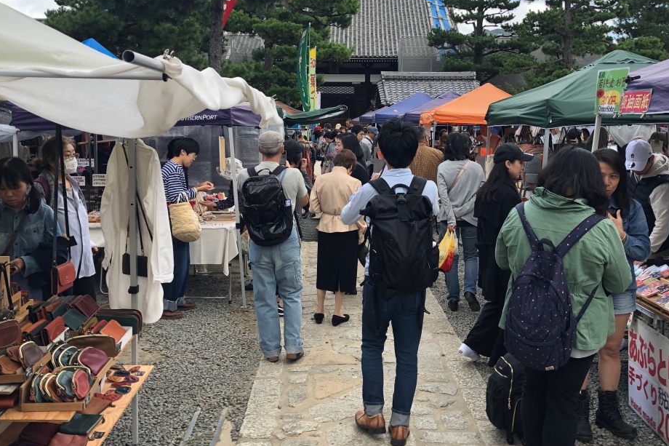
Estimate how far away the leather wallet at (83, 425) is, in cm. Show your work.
Edge pixels: (58, 431), (103, 416)
Physical size ≈ 19.1 cm
Apparent size = √((103 − 58)² + (431 − 416)²) = 47 px
Focal length ≈ 590 px
Distance = focal length × physical size ÷ apparent size = 590 × 19.1 ÷ 47 = 239.8 cm
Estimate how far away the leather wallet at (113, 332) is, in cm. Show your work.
Edge pixels: (106, 322), (124, 336)
Physical size ≈ 12.2 cm
Apparent size = √((124 − 106)² + (336 − 322)²) = 23 px
Distance = focal length × physical size ÷ apparent size = 590 × 12.2 ÷ 23 = 313.0 cm
